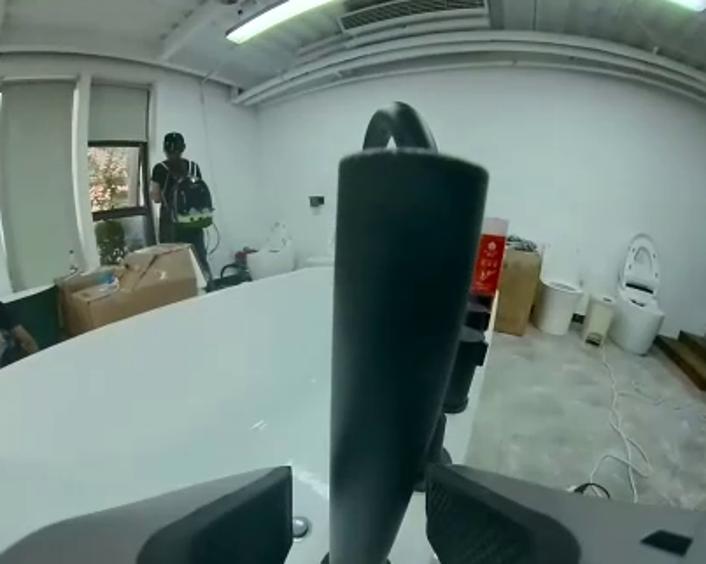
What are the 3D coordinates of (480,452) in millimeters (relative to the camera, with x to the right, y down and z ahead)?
(606, 781, 995)

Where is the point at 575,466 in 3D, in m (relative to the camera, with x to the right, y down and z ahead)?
(1.080, 0.835, 0.832)

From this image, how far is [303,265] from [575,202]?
161.90 inches

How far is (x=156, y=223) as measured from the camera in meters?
3.428

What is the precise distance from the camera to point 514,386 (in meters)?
1.515

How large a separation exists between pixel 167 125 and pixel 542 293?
528.7 centimetres

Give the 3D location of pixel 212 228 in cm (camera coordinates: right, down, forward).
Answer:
(-225.1, -92.0, 409.7)

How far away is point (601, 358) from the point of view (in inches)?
72.14

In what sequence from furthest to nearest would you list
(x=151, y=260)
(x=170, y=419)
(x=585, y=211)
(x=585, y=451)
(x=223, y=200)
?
(x=223, y=200) > (x=585, y=211) > (x=151, y=260) > (x=585, y=451) > (x=170, y=419)

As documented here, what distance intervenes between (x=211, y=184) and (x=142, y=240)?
4.465 ft

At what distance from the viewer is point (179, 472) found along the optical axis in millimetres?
633

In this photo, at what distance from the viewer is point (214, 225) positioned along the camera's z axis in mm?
4120

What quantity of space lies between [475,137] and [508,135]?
40.6cm

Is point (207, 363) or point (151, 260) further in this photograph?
point (151, 260)

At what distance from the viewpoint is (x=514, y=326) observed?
231.8cm

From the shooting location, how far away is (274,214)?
4.802 m

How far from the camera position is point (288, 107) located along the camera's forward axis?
4.234 metres

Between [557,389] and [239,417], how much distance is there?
1.955m

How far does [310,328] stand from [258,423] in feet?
1.579

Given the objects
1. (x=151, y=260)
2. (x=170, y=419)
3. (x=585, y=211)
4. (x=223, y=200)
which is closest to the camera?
(x=170, y=419)

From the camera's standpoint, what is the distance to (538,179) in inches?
109.21

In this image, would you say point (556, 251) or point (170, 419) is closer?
point (170, 419)

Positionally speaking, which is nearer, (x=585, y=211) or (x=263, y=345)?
(x=263, y=345)
